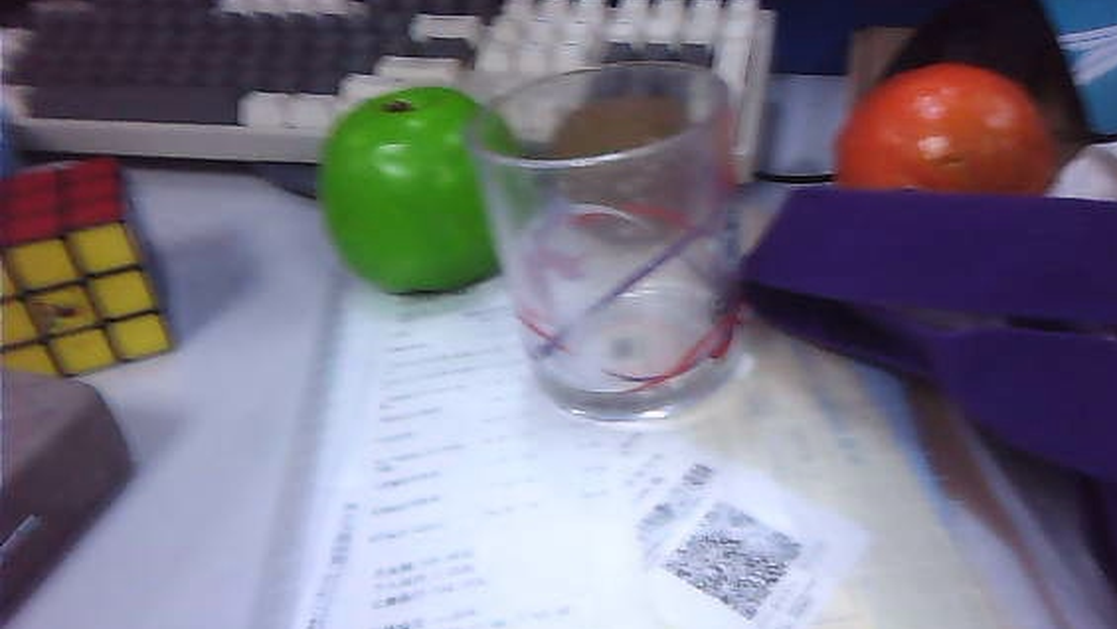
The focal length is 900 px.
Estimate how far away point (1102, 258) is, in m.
0.232
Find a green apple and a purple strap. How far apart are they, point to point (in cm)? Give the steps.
Green apple: pixel (398, 186), depth ≈ 32.3 cm
Purple strap: pixel (851, 271), depth ≈ 26.0 cm
Gap in the image plane ≈ 15.2 cm
Depth gap = 32.3 - 26.0 = 6.3 cm
Straight-line distance = sqrt(gap in the image plane^2 + depth gap^2) = sqrt(15.2^2 + 6.3^2) = 16.5 cm
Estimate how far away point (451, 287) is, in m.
0.356
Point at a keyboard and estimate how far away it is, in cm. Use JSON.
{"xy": [244, 74], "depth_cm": 45.2}
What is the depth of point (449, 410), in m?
0.300
